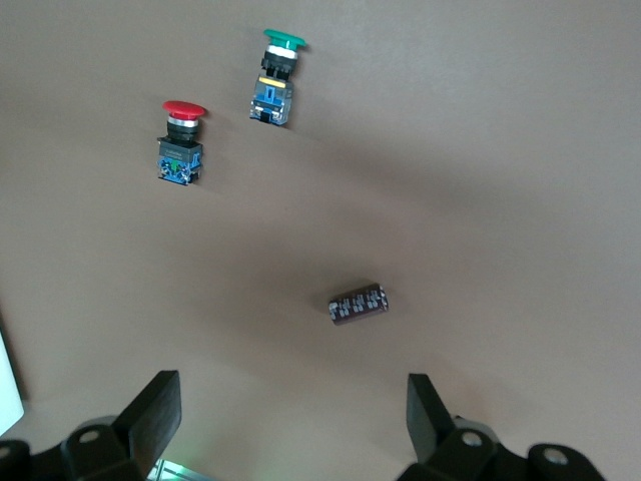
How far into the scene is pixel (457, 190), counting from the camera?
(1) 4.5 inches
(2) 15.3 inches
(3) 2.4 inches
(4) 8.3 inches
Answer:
(2)
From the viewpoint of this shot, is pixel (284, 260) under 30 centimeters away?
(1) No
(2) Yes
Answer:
(1)
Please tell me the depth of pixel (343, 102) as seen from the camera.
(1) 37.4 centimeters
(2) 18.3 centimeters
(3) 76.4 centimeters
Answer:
(1)
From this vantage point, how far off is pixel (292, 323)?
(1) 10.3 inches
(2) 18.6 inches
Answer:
(2)
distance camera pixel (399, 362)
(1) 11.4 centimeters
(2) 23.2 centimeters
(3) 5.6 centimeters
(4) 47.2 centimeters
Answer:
(4)
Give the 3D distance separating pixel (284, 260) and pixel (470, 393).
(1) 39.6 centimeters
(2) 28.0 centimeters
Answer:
(2)
